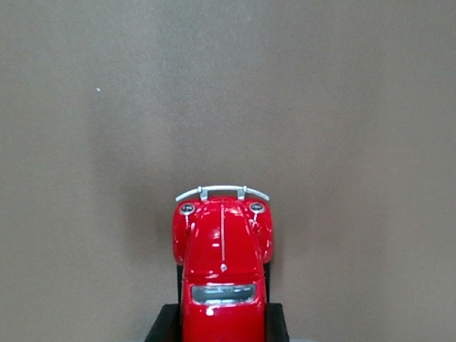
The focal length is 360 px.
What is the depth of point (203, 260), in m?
0.144
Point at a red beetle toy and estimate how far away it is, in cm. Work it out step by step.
Location: (222, 231)
Opposite edges: (180, 294), (267, 294)
Size in the image = 267 - 180 = 87 px
True size ~ 3.6 cm
Depth = focal length * true size / size in the image = 360 * 3.6 / 87 = 14.9 cm
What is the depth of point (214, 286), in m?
0.141
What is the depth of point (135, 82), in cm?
16.7
